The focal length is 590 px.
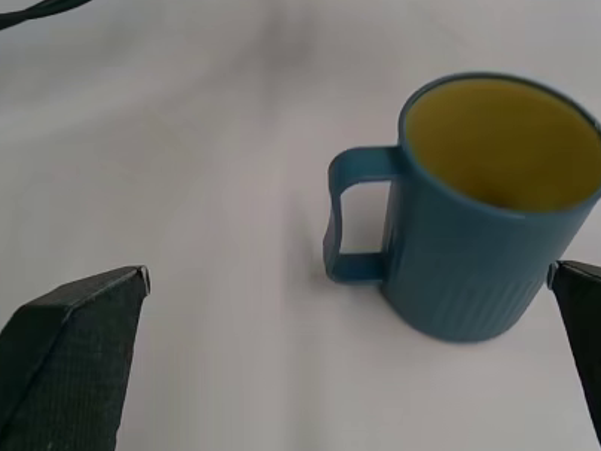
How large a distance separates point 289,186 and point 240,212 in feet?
0.102

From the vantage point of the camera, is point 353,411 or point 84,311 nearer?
point 84,311

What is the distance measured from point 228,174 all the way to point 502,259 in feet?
0.548

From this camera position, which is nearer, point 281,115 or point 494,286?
point 494,286

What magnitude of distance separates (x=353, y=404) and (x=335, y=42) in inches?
10.26

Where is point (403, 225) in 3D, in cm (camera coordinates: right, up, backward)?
(4.0, 0.0, -22.7)

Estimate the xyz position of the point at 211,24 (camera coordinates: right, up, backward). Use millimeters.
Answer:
(-61, 140, -413)

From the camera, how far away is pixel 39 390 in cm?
6.5

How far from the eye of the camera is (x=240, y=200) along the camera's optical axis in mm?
314

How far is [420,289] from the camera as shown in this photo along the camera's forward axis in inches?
9.52

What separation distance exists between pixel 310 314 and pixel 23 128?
0.206 m

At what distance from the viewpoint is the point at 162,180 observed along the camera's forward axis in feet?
1.059

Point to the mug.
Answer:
(500, 210)

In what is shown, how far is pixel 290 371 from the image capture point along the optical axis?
254mm

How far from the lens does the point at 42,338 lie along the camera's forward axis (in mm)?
70

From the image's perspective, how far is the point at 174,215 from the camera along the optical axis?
0.307 m

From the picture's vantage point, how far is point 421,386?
0.250 metres

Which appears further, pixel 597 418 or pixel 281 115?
pixel 281 115
